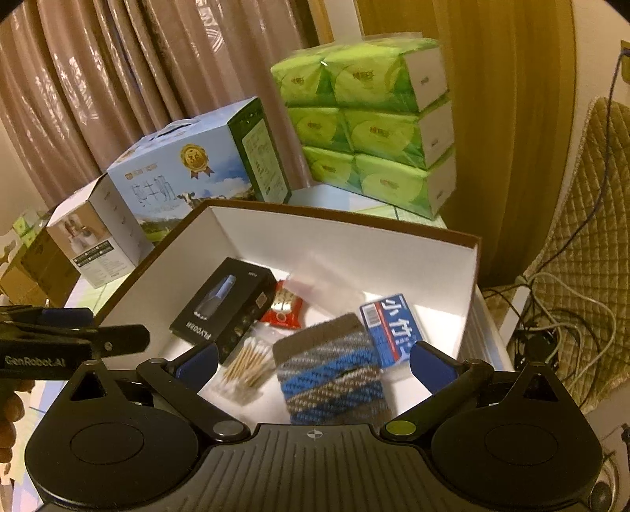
Depth-wise, which is further back, the point at (x=403, y=171) or the point at (x=450, y=233)? the point at (x=403, y=171)
What is the true 3D distance from the point at (x=403, y=171) to the point at (x=450, y=233) (inches)? A rough figure will do. approx. 7 inches
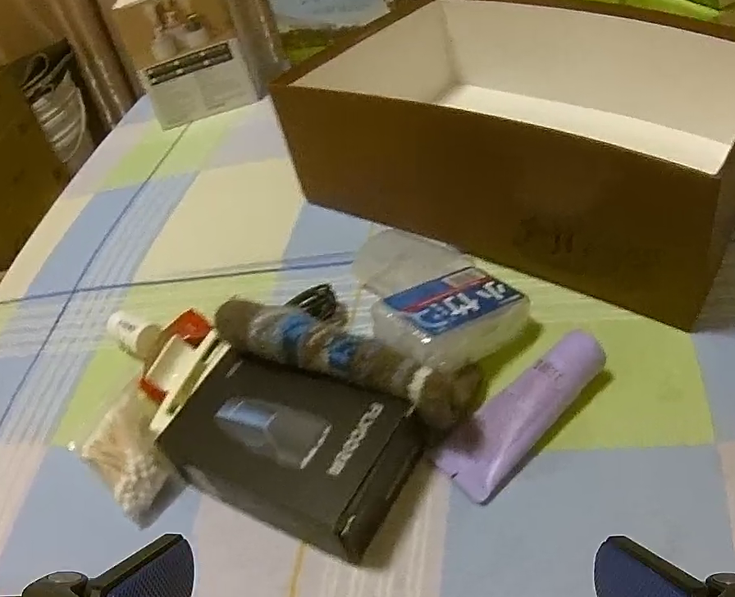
Depth-wise, which is further back, the point at (x=559, y=102) or the point at (x=362, y=395)? the point at (x=559, y=102)
What is the true 3D distance from the point at (x=89, y=198) to the point at (x=723, y=28) (inches)? A rough figure will do. approx. 27 inches
